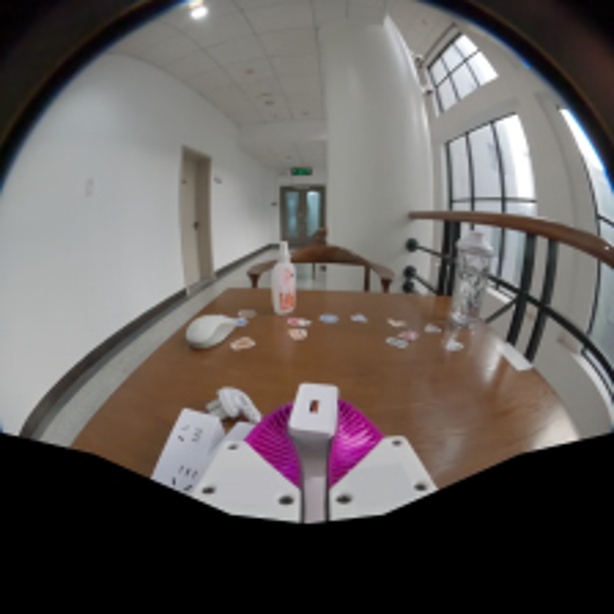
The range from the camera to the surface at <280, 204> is 279 inches.
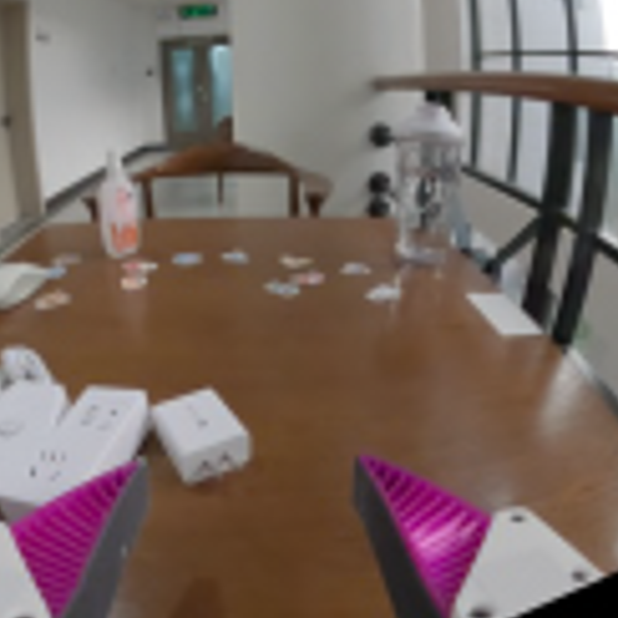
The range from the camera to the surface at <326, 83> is 58 inches.
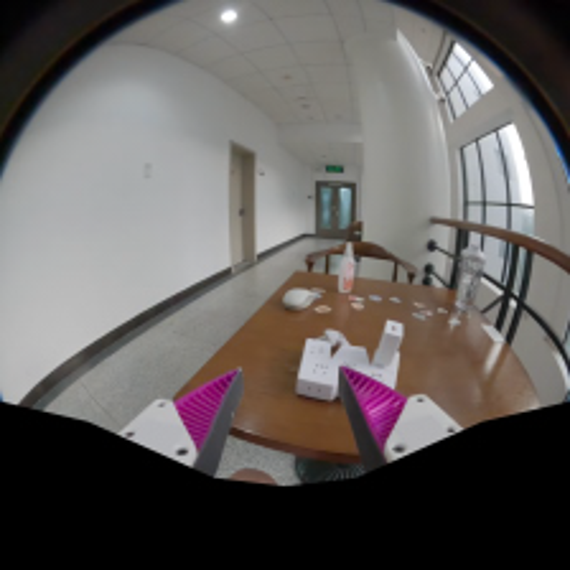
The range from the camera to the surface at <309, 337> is 17 inches.
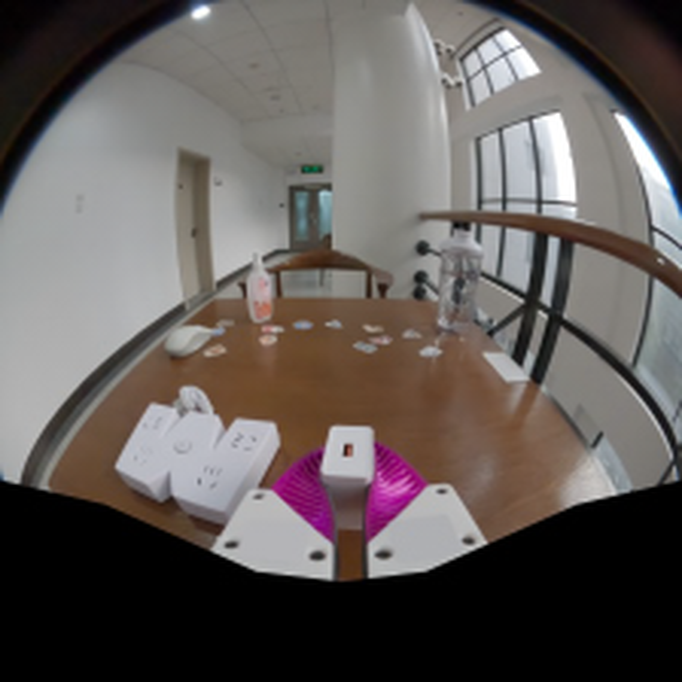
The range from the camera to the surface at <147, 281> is 81 inches.
